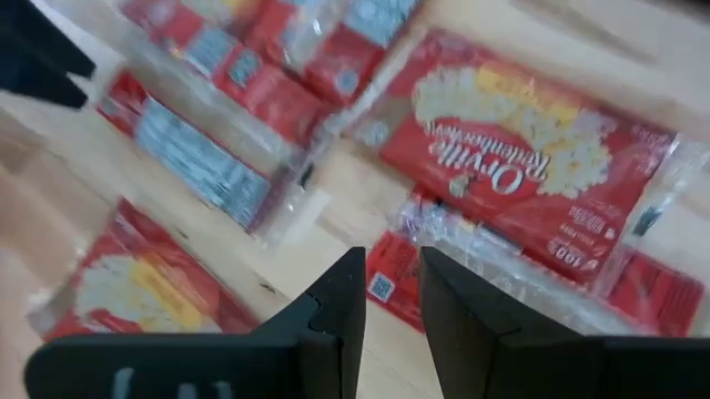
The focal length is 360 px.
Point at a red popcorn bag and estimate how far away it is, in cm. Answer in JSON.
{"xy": [548, 164], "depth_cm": 19.3}
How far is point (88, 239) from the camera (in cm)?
26.6
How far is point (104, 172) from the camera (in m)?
0.276
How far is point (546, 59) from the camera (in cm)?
23.4
